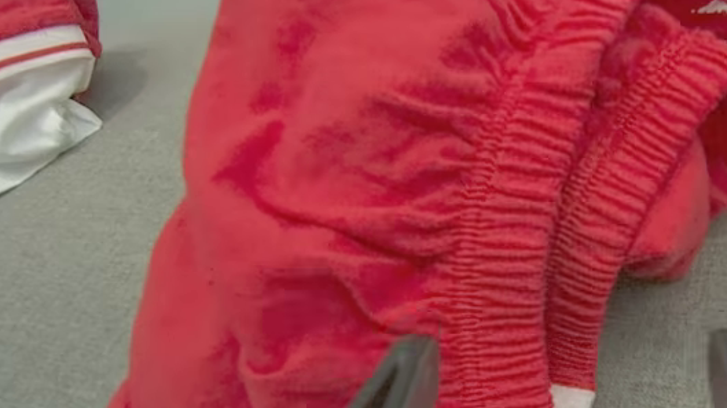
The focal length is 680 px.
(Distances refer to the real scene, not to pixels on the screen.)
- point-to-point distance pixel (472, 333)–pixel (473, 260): 1.5 cm
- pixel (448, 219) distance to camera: 13.7 cm
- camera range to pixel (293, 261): 13.8 cm
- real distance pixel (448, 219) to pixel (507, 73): 3.4 cm
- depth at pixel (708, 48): 14.3 cm
